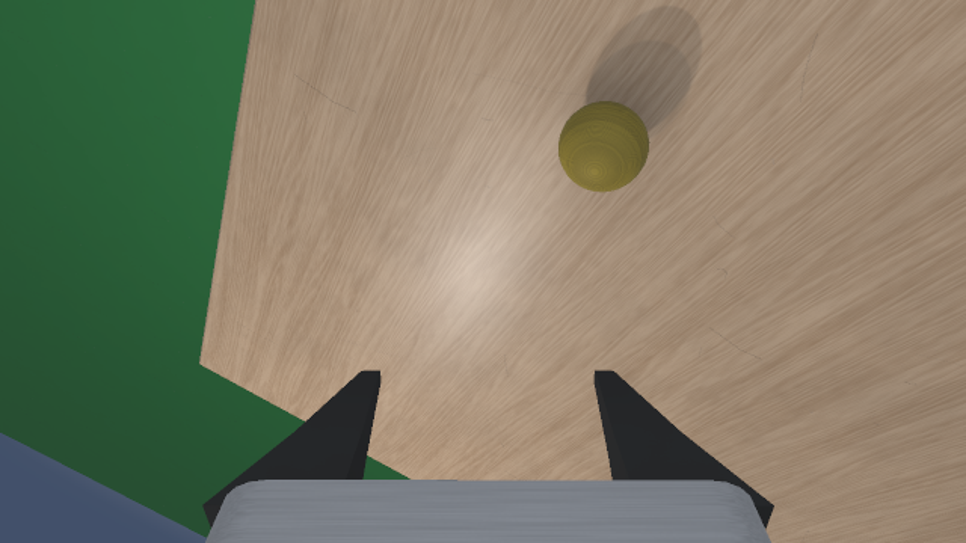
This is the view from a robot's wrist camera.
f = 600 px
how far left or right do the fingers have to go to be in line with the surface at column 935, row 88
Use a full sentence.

Laterally, the surface at column 935, row 88 lies away from the gripper tips by 17.0 centimetres right.

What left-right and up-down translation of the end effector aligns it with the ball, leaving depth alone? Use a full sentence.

For a straight-on approach to the ball, shift the end effector 4.8 centimetres right and 3.3 centimetres up.

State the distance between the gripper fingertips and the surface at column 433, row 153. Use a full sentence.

The distance from the fingertips to the surface at column 433, row 153 is 18.0 centimetres.

